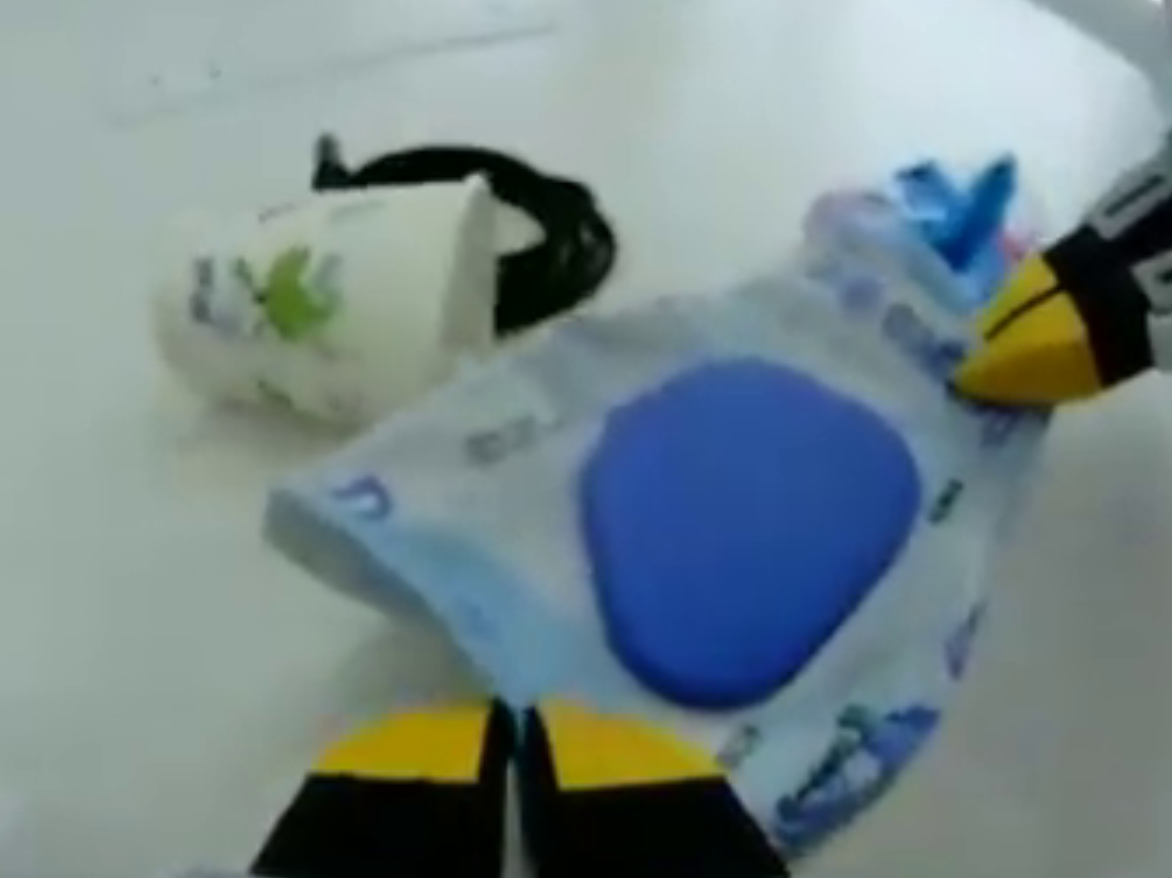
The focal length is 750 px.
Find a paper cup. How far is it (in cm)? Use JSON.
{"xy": [334, 309], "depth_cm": 16.5}
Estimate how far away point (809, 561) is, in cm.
15.3
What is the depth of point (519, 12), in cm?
46.6
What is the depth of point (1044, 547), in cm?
20.2
